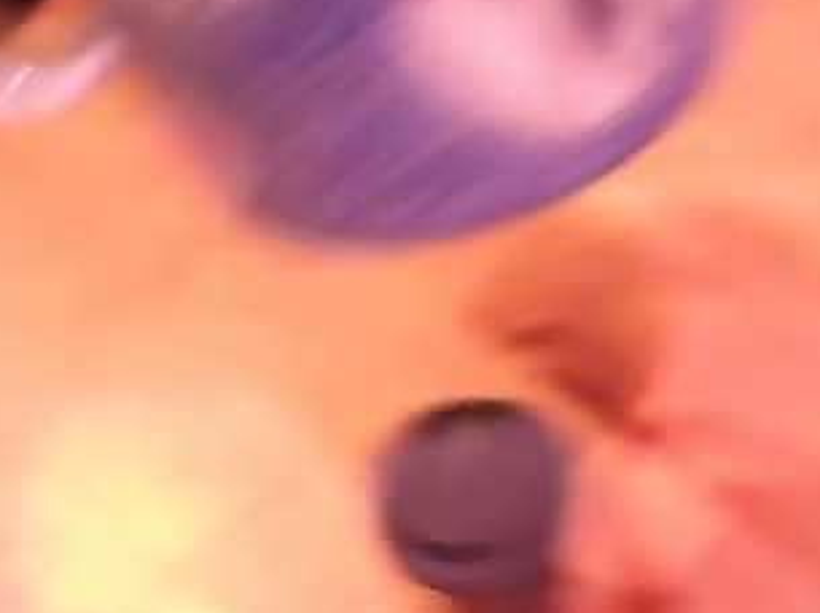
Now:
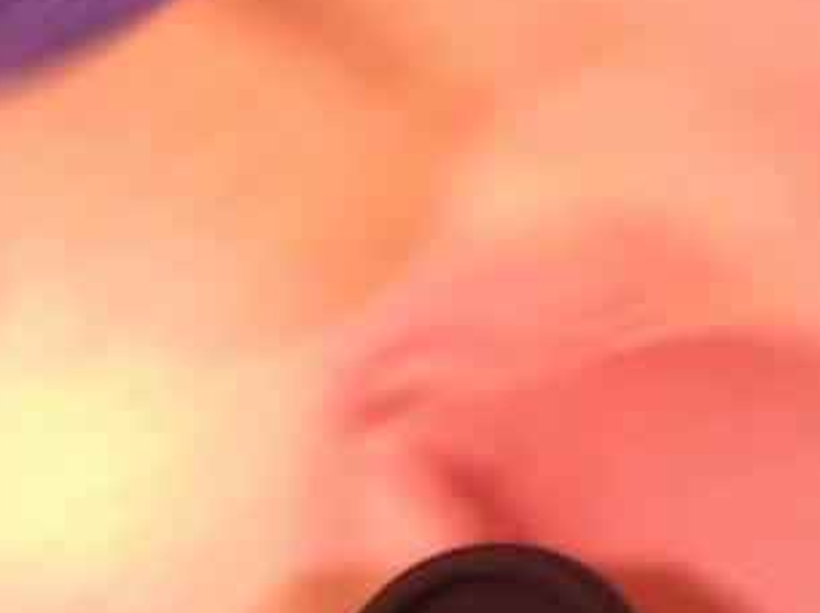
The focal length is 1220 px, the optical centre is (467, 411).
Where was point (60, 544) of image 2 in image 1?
[247, 445]
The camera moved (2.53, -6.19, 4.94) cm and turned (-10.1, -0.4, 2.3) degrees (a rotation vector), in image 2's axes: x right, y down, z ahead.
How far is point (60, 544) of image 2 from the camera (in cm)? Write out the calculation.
Match in image 1: (247, 445)
Lens distortion: small
With the camera's turn undone = (247, 445) rotated by (10.1, 0.4, -2.3) degrees = (251, 238)
Parallax in y = 238 - 544 = -306 px
Pixels from centre = 238 - 411 = -173 px
Depth = (focal length × move down - pixels from centre × move ahead) / parallax = (1220 × (-6.19) - (-173) × 4.94) / (-306) = (-7551.8 - (-854.62)) / (-306) = -6697.18 / (-306) = 21.9 cm
